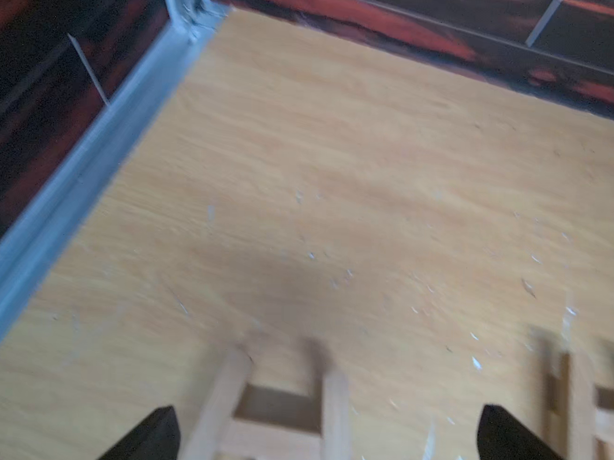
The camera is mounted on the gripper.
Question: What distance is the spot at (431, 397) from the camera at?
Answer: 240 millimeters.

Question: Which is at a greater distance from the camera, the spot at (185, 10) or the spot at (212, 292)?
Answer: The spot at (185, 10).

Question: At what distance from the camera does the spot at (356, 336) appear?
Answer: 259 millimeters.

Question: Is the distance from the camera to the spot at (189, 407) smaller than the distance from the camera to the spot at (47, 227)?
Answer: Yes.

